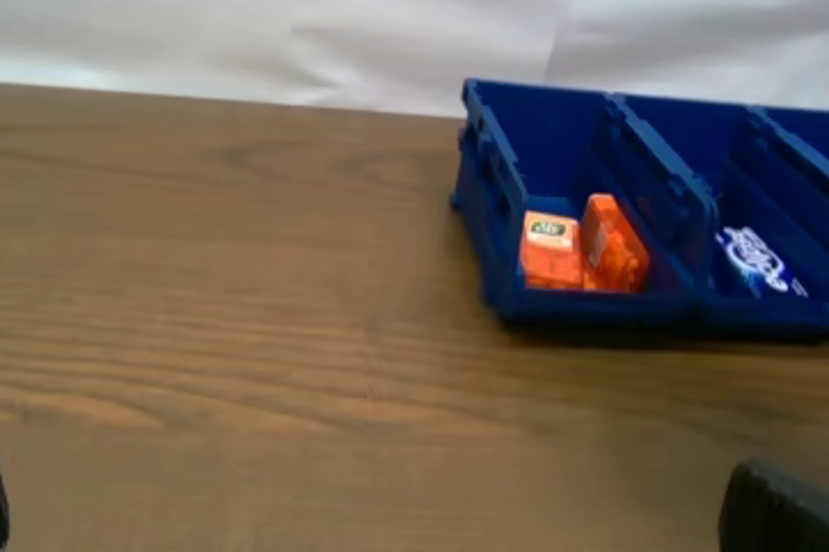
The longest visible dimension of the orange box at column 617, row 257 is 4.8 centimetres.
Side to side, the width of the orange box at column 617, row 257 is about 3.0 centimetres.
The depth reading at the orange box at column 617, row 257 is 39.1 centimetres.
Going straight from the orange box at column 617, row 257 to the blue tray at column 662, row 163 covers 5.8 centimetres.
